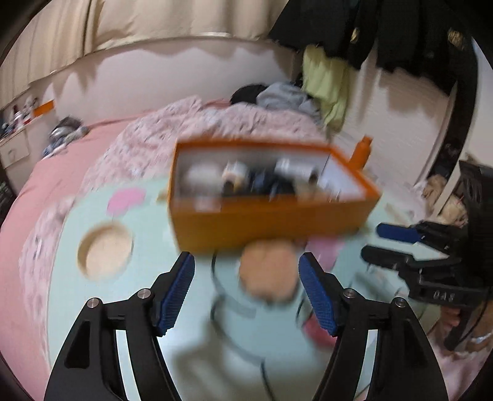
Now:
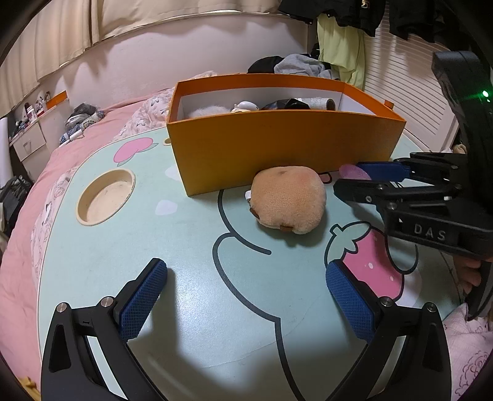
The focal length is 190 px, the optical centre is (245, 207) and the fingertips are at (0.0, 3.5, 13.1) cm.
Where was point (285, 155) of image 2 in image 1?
[271, 232]
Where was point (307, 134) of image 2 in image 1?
[291, 221]
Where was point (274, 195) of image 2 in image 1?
[260, 272]
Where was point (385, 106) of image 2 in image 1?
[364, 177]
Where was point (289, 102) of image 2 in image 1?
[276, 172]
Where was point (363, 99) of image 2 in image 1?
[345, 168]
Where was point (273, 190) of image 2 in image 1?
[259, 268]
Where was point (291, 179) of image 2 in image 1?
[274, 262]
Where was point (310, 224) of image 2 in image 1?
[286, 294]
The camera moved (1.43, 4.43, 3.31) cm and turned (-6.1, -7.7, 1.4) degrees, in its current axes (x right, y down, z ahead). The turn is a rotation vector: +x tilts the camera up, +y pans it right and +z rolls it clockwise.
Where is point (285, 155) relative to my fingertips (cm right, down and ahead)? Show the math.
In image 1: (271, 232)
Lens distortion: small
Corrected for the turn = (271, 232) rotated by (6.1, 7.7, -1.4) degrees = (298, 211)
Shift in y = 211 - 155 = 56 px
Pixels from centre = 211 - 207 = 4 px
Depth = (focal length * move down - pixels from centre * move ahead) / shift = (190 * 4.43 - 4 * 3.31) / 56 = (841.7 - 13.24) / 56 = 828.46 / 56 = 14.8 cm
Right of the camera ~ 3.3 cm
Down from the camera ~ -4.2 cm
From the fingertips = (right, down, depth) - fingertips = (3.3, -4.2, 14.8) - (0.0, 3.5, 13.1) = (3.3, -7.7, 1.7) cm
Would closing now pinch that exact spot? no
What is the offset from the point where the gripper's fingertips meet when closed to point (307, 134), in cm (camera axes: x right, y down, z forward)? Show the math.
In image 1: (291, 221)
Lens distortion: too large to triangulate
Depth by eye ~ 13.4 cm
Right of the camera ~ 4.8 cm
Down from the camera ~ -5.6 cm
From the fingertips = (right, down, depth) - fingertips = (4.8, -5.6, 13.4) - (0.0, 3.5, 13.1) = (4.8, -9.1, 0.3) cm
Would closing now pinch that exact spot? no
